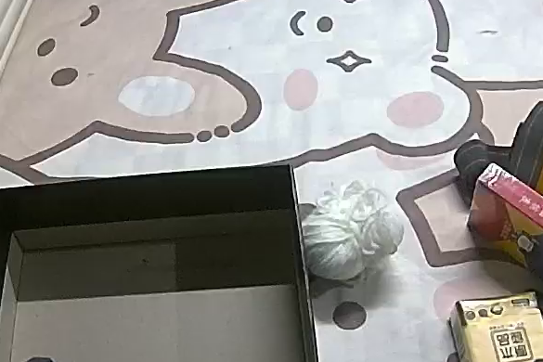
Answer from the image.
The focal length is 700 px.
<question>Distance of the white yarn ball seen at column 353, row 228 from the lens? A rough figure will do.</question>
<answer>43 cm</answer>
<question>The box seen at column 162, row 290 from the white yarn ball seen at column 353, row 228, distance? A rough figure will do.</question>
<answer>13 cm</answer>
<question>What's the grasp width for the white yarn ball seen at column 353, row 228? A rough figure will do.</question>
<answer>6 cm</answer>
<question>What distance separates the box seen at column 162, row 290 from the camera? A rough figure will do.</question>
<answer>45 cm</answer>
